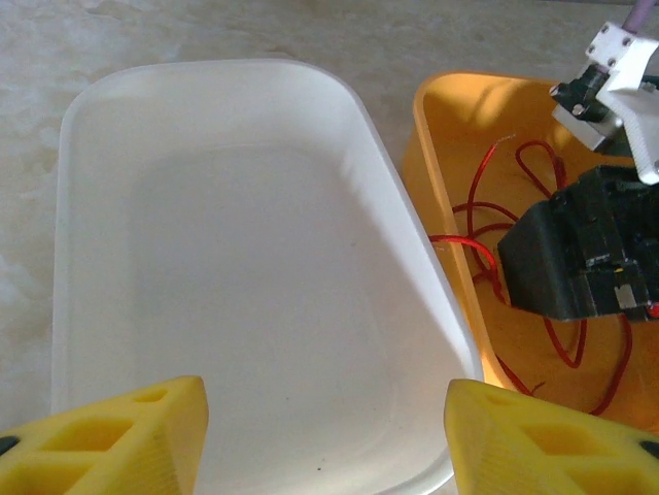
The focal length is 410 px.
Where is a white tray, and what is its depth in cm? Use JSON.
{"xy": [93, 258], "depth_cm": 18.1}
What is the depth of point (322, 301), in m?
0.243
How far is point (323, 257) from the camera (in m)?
0.258
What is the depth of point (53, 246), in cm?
23.5
